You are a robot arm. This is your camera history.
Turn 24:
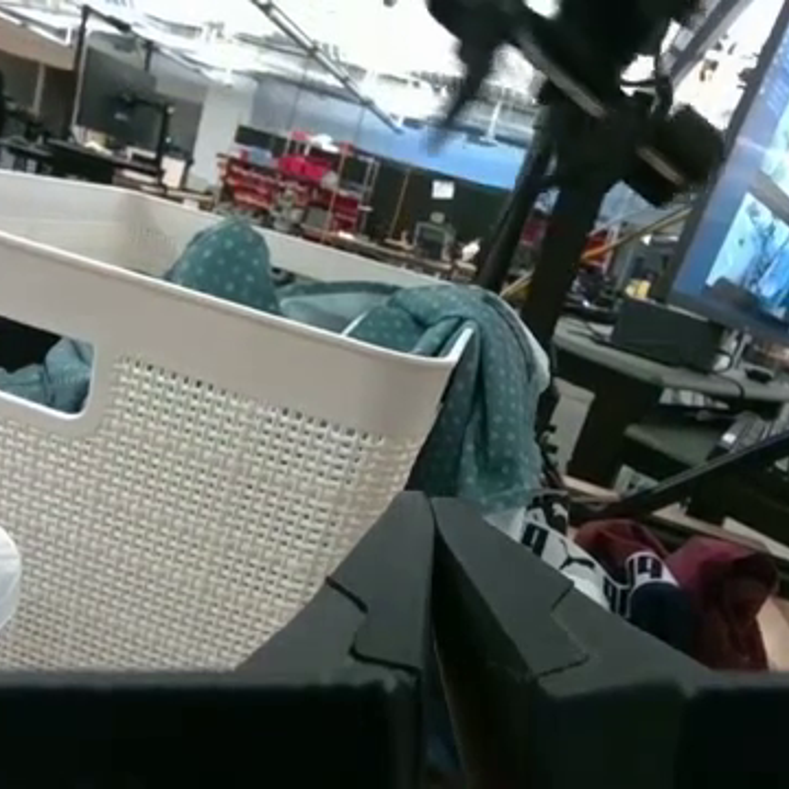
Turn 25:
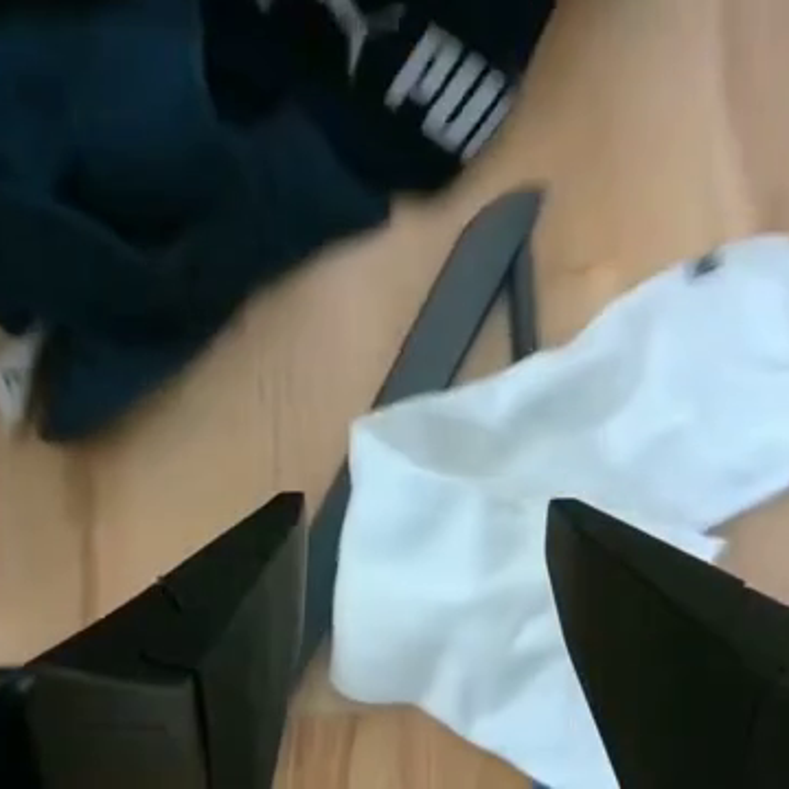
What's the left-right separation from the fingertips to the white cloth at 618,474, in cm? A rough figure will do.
7cm to the right.
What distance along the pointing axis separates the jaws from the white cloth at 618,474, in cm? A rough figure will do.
11cm.
